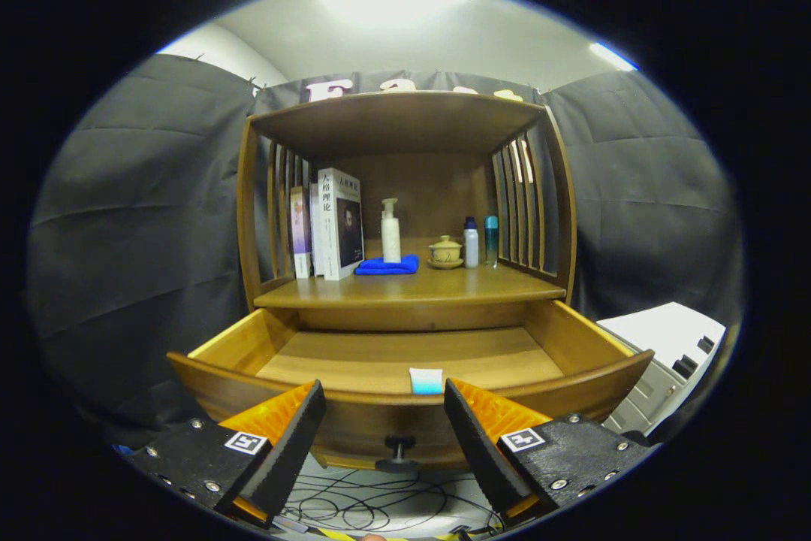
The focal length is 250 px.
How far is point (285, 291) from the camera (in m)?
0.419
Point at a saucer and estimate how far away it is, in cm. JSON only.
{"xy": [436, 264], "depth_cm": 55.9}
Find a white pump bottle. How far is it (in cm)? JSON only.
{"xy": [390, 222], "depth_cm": 55.8}
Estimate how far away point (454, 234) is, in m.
0.656
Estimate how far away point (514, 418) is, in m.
0.082
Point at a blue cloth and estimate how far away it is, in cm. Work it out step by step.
Position in the image: (372, 265)
Edges: (359, 265), (417, 263)
Size in the image = sqrt((417 - 359)**2 + (265 - 263)**2) = 58 px
Actual size ~ 13.1 cm
Distance from the camera = focal length * actual size / size in the image = 250 * 13.1 / 58 = 56.5 cm
